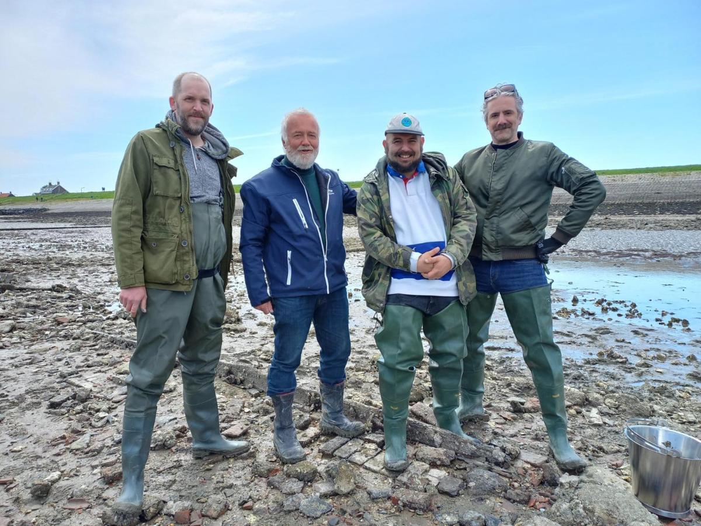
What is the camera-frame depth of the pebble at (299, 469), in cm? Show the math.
Opposite edges: (287, 466), (317, 476)
Actual span parallel to the image plane ≈ 22.6 cm
Span in pixels = √((317 - 287)² + (476 - 466)²) = 32 px
Focal length ≈ 500 px
Depth = focal length × actual span / span in pixels = 500 × 22.6 / 32 = 353.1 cm
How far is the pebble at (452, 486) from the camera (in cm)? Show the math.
Opposite edges: (439, 481), (461, 489)
Actual span parallel to the image plane ≈ 16.0 cm
Span in pixels = √((461 - 439)² + (489 - 481)²) = 23 px
Depth = focal length × actual span / span in pixels = 500 × 16.0 / 23 = 347.8 cm
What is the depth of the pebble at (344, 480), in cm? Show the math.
Opposite edges: (344, 462), (344, 494)
Actual span parallel to the image plane ≈ 22.4 cm
Span in pixels = 494 - 462 = 32 px
Depth = focal length × actual span / span in pixels = 500 × 22.4 / 32 = 350.0 cm
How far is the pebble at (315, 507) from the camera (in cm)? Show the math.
Opposite edges: (298, 507), (332, 506)
Actual span parallel to the image plane ≈ 21.4 cm
Span in pixels = √((332 - 298)² + (507 - 506)²) = 34 px
Depth = focal length × actual span / span in pixels = 500 × 21.4 / 34 = 314.7 cm
